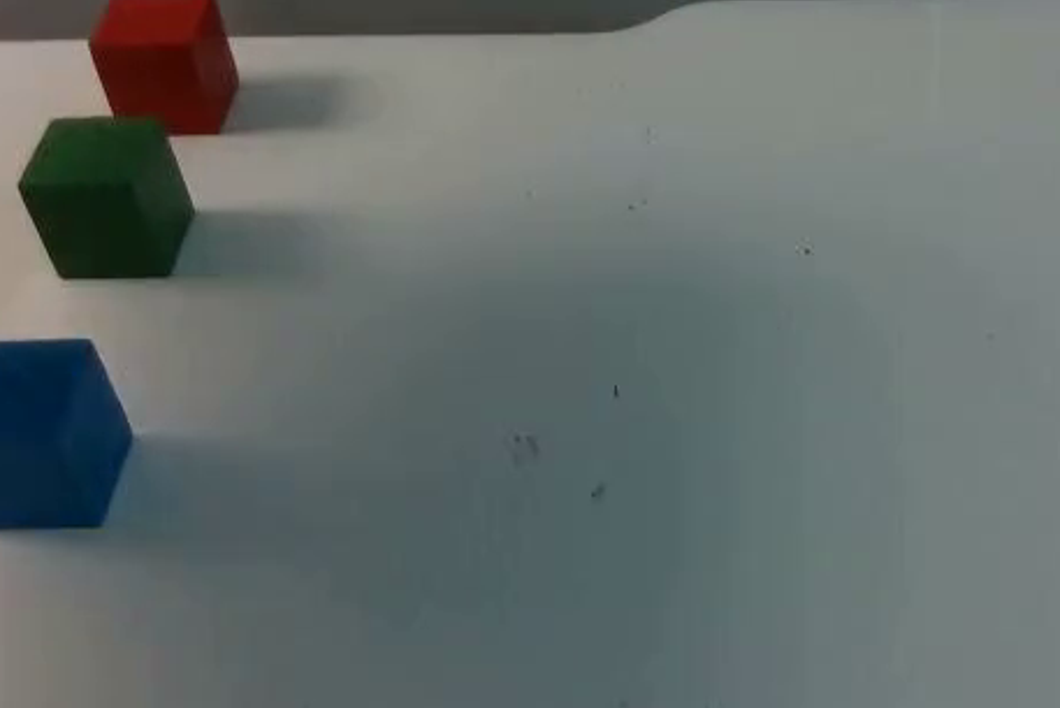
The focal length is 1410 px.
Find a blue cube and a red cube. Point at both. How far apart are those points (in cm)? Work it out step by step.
Blue cube: at (26, 432), depth ≈ 49.6 cm
Red cube: at (168, 59), depth ≈ 67.0 cm
Offset across the image ≈ 18.9 cm
Depth offset = 67.0 - 49.6 = 17.4 cm
Total distance = √(offset across the image² + depth offset²) = √(18.9² + 17.4²) = 25.7 cm
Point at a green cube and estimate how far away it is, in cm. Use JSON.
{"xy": [107, 198], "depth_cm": 59.7}
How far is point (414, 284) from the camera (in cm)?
61.8
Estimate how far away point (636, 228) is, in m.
0.637
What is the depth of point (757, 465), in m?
0.537
